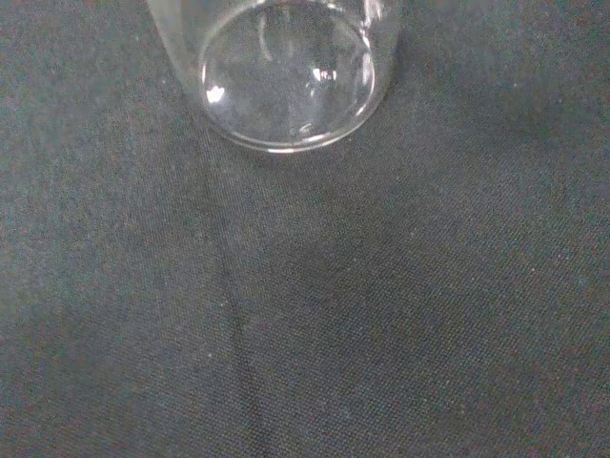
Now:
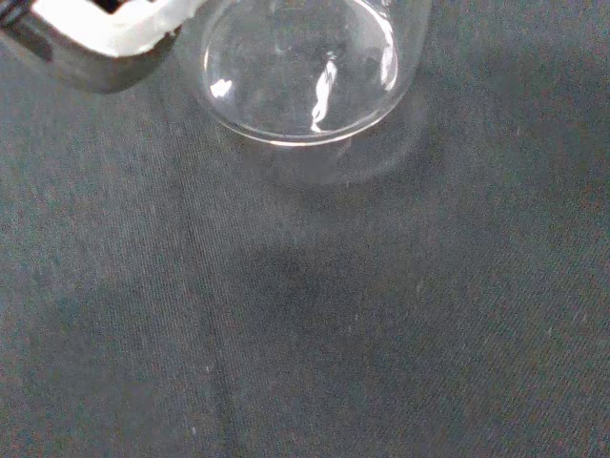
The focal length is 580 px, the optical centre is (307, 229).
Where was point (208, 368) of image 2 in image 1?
[225, 304]
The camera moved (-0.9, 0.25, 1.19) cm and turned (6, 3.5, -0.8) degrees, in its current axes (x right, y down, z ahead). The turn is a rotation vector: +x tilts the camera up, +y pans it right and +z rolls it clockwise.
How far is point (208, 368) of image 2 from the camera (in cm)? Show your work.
Same point in image 1: (225, 304)
Lens distortion: small
With the camera's turn undone = (225, 304) rotated by (-6, -3.5, 0.8) degrees = (185, 367)
Parallax in x = 185 - 208 = -23 px
Pixels from centre = 185 - 307 = -122 px
Depth = (focal length * move right - pixels from centre * move ahead) / parallax = (580 * (-0.9) - (-122) * 1.19) / (-23) = (-522 - (-145.18)) / (-23) = -376.82 / (-23) = 16.4 cm
